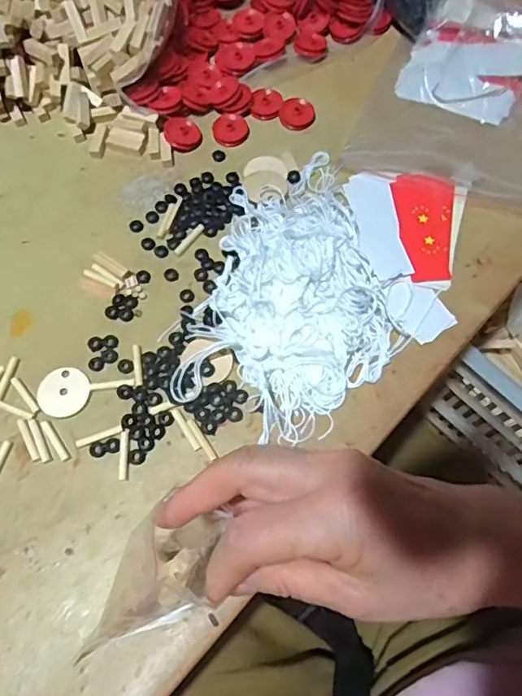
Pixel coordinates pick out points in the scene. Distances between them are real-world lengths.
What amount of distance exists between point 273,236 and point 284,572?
221mm

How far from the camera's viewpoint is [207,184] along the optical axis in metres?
0.412

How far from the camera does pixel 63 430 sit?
34.1 cm

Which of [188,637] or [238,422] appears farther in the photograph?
[238,422]

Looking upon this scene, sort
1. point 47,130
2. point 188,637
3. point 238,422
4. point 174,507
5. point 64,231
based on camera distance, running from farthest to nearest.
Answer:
1. point 47,130
2. point 64,231
3. point 238,422
4. point 188,637
5. point 174,507

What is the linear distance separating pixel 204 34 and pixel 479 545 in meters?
0.453

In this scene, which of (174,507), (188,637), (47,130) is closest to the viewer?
(174,507)

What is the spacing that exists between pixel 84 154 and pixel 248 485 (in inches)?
12.84

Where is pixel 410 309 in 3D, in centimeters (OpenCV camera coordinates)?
(10.2, -2.6, 36.0)

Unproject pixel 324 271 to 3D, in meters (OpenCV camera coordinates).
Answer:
(0.043, -0.052, 0.353)

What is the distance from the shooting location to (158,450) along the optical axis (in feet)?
1.099

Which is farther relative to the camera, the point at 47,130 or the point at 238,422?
the point at 47,130

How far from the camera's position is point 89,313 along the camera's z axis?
0.373 meters

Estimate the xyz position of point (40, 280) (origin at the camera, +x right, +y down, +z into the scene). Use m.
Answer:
(-0.161, -0.049, 0.385)

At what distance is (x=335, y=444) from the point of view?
0.327 metres

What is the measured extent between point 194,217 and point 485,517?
0.933ft

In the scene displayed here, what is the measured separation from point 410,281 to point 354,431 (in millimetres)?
115

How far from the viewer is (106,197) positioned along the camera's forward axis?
0.410m

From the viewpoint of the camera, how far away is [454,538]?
21.3 centimetres

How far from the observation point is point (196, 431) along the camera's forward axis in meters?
0.337

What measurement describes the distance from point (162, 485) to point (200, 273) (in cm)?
15.1

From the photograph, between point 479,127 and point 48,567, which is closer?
point 48,567

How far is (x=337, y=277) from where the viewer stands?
0.355 metres
